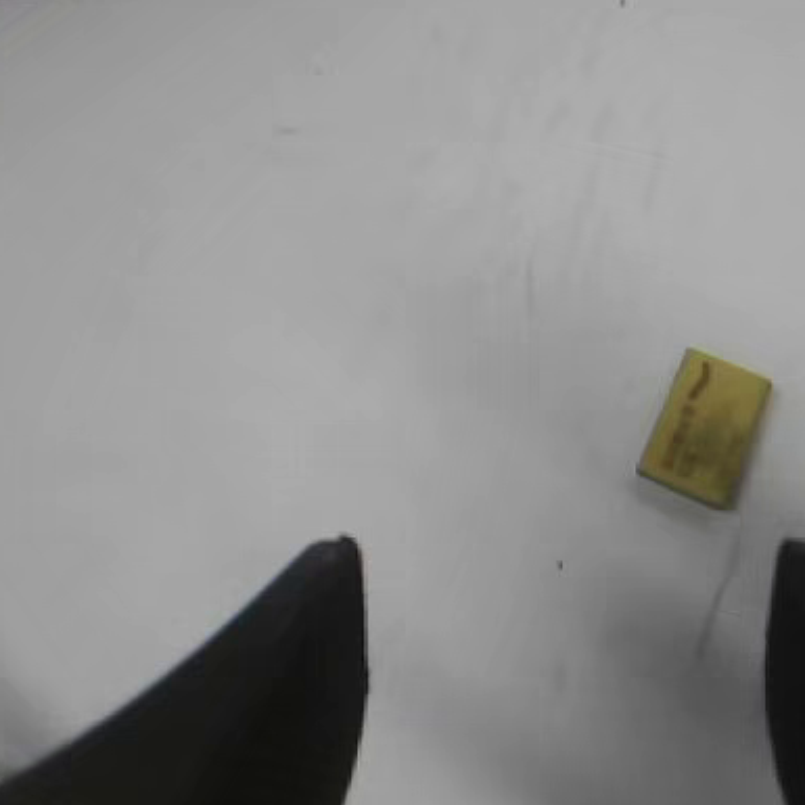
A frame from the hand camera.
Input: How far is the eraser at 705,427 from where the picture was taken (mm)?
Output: 231 millimetres
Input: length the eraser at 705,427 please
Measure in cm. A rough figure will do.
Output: 3 centimetres
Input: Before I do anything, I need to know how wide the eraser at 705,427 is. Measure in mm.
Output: 22 millimetres
